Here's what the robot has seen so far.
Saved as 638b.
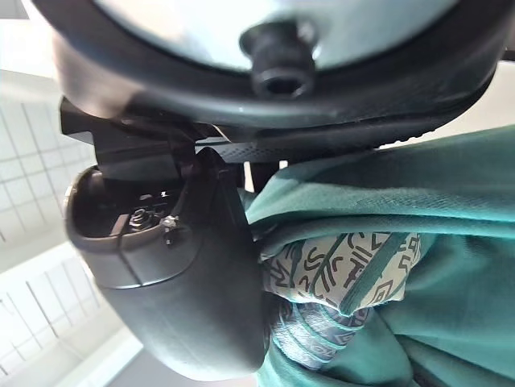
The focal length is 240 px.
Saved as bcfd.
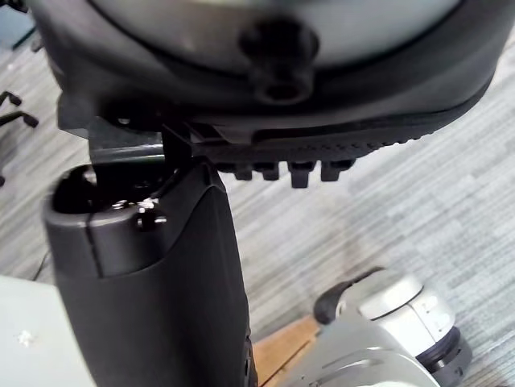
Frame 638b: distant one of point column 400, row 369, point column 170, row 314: point column 400, row 369
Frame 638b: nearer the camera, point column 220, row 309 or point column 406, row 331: point column 220, row 309
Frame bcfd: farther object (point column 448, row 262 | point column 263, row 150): point column 448, row 262
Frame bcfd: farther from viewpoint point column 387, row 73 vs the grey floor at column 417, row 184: grey floor at column 417, row 184
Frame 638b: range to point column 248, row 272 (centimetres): 7.5
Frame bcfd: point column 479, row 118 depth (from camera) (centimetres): 54.4
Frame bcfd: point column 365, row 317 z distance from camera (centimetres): 32.9
